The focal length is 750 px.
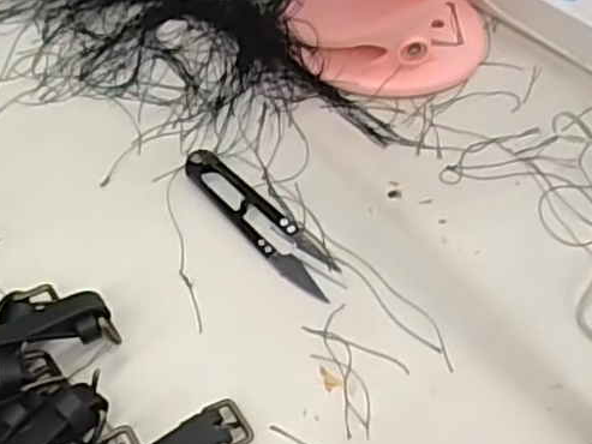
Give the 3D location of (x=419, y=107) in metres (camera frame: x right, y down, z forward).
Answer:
(0.068, -0.063, 0.416)

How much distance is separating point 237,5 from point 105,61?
0.085m

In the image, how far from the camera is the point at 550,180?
395 millimetres

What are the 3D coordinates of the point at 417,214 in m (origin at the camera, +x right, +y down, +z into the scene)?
(0.059, -0.004, 0.371)

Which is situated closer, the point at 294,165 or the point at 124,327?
the point at 124,327

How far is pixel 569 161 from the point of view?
40.2cm

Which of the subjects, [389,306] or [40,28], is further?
[40,28]

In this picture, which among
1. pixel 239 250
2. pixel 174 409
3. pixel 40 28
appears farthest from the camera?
pixel 40 28

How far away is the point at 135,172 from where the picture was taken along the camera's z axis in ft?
1.277

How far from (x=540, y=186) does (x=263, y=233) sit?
146 millimetres

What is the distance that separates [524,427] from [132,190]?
8.61 inches

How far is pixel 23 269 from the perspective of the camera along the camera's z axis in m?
0.358

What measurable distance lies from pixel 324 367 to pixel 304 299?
3.5 centimetres

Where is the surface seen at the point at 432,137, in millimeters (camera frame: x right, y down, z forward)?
(73, -45, 405)

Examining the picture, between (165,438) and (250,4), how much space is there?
25.9 cm

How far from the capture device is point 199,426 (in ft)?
1.028

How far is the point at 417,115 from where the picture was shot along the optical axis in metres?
0.413

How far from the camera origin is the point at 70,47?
0.425 metres

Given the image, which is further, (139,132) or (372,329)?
(139,132)

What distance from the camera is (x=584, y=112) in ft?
1.381

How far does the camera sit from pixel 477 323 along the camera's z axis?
0.351 metres

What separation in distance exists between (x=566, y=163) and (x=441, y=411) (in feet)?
0.502

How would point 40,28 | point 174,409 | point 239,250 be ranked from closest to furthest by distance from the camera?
point 174,409 → point 239,250 → point 40,28
